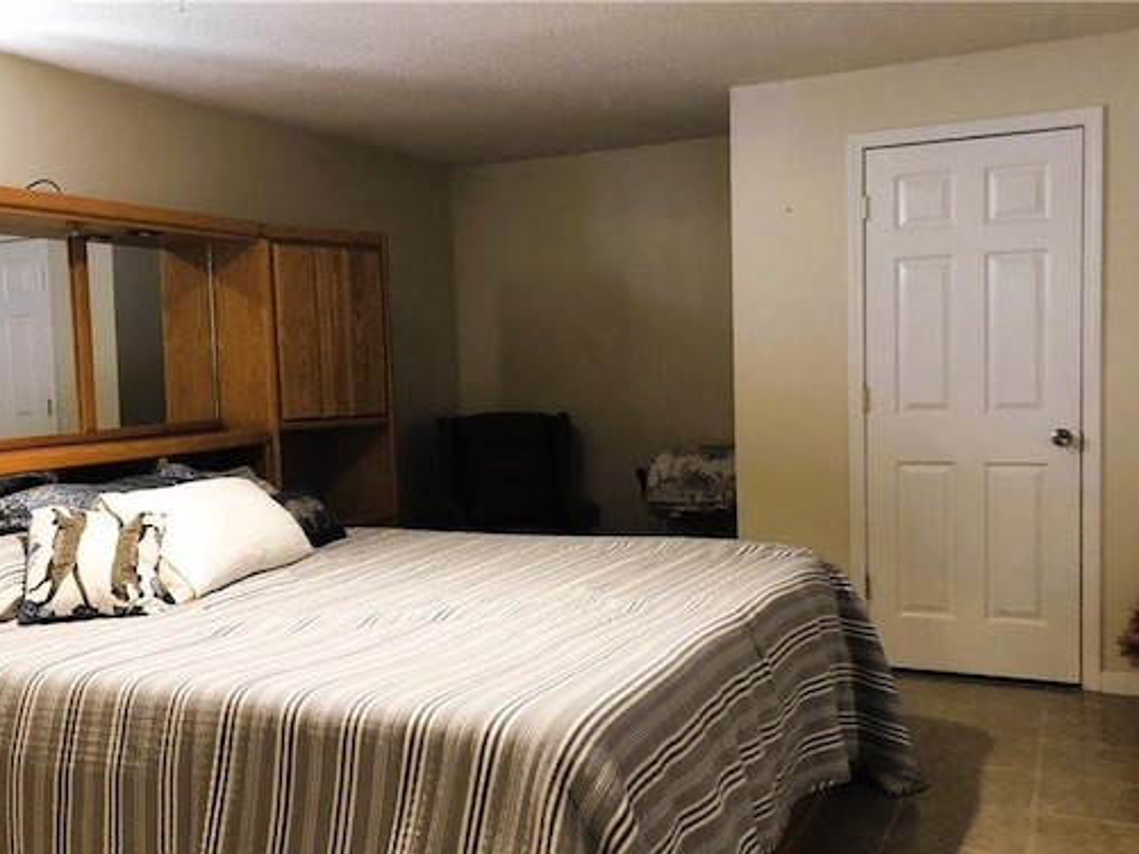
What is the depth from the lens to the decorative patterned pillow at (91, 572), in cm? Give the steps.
Opposite edges: (25, 563), (160, 563)
Actual span across the view ≈ 31.8 cm
Span in the image = 160 - 25 = 135 px
Focal length ≈ 1170 px
Depth = focal length * actual span / span in the image = 1170 * 31.8 / 135 = 275.6 cm
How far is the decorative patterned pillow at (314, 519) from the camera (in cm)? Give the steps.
Opposite edges: (285, 491), (328, 545)
Actual span across the view ≈ 22.0 cm
Span in the image = sqrt((328 - 285)^2 + (545 - 491)^2) = 69 px
Depth = focal length * actual span / span in the image = 1170 * 22.0 / 69 = 373.0 cm
